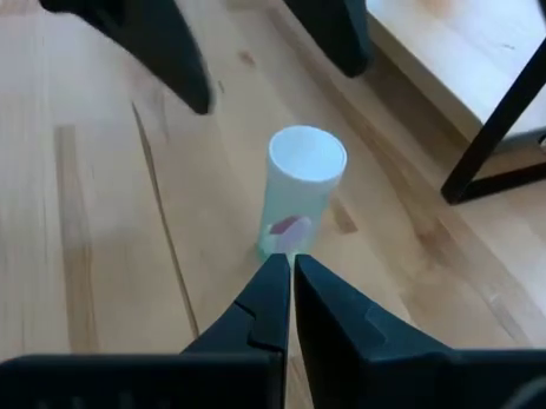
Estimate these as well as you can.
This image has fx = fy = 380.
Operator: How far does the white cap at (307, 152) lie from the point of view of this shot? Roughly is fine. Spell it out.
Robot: Thirteen centimetres
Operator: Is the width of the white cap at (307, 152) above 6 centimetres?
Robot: No
